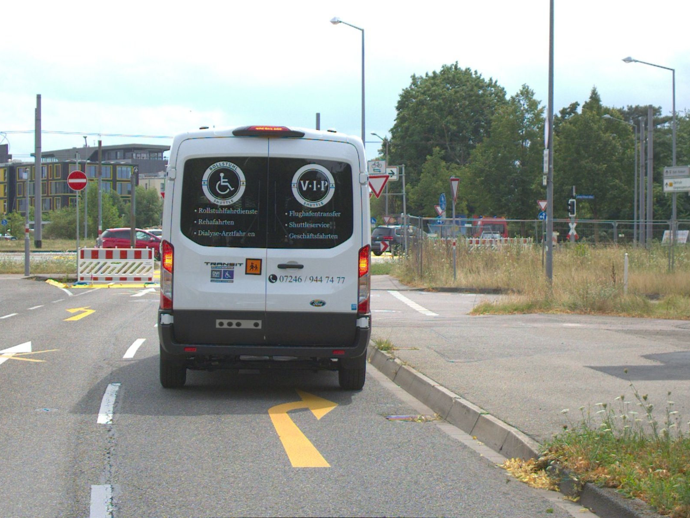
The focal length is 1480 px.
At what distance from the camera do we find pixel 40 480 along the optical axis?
922 centimetres

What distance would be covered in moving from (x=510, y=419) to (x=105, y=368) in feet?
20.4

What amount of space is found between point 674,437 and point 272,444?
2.87 meters

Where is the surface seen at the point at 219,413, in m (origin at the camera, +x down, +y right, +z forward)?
(1.30, -1.07, 12.53)

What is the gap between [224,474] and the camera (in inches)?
374

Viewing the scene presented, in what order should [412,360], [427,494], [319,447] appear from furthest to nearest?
[412,360] → [319,447] → [427,494]

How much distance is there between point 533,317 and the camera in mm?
23754

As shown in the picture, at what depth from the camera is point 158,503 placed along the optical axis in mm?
8324

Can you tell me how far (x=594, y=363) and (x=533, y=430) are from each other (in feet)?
17.0

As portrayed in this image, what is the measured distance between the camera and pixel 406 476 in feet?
31.7

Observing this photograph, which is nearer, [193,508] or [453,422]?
[193,508]

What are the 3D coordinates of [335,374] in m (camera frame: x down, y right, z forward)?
(1.10, -0.09, 14.17)

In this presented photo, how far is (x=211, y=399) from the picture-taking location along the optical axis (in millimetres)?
13522

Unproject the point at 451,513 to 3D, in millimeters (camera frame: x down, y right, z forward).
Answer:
(1423, 600, 8357)

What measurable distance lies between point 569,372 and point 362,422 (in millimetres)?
3386

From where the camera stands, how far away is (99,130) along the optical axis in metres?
44.3

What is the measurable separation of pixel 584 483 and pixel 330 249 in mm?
4902

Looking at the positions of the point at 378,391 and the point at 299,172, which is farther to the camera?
the point at 378,391

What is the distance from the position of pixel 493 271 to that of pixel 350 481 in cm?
3164

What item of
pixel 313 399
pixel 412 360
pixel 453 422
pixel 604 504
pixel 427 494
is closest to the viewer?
pixel 604 504

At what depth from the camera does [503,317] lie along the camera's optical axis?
23.9m

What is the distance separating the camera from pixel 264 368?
46.5 ft

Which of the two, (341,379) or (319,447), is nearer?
(319,447)
